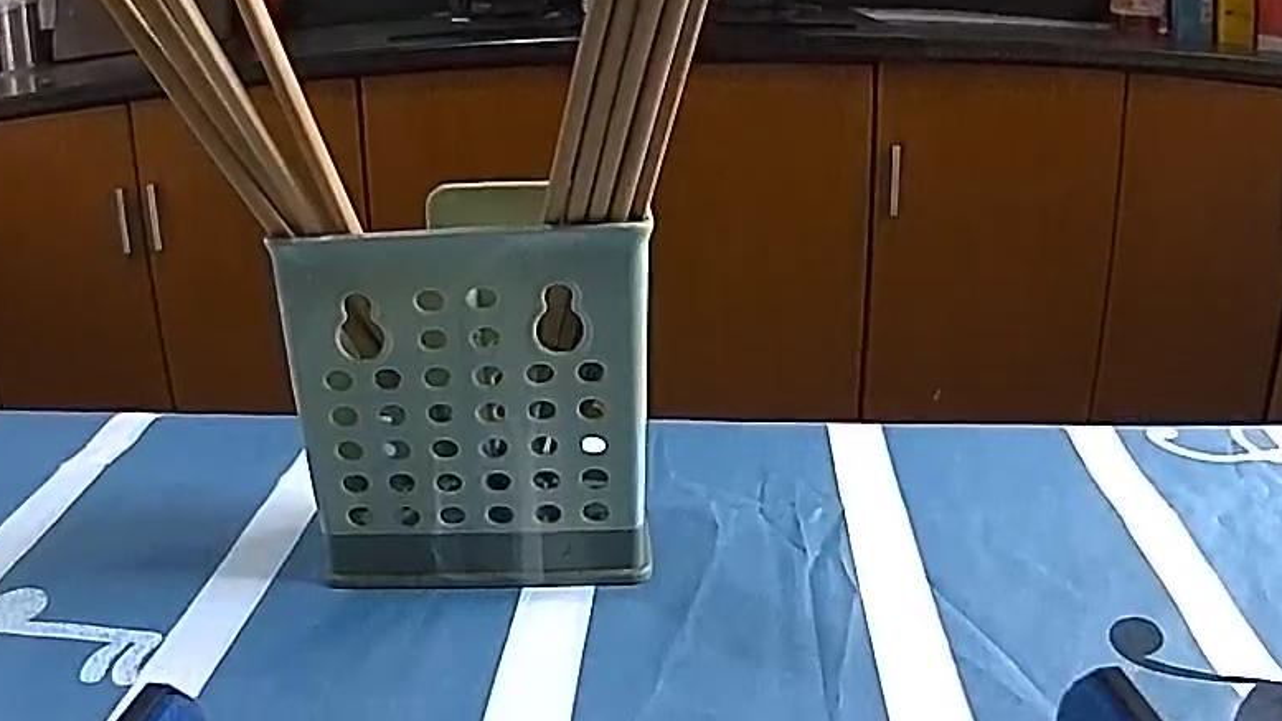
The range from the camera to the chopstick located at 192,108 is 294 mm.
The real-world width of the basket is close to 128 mm.
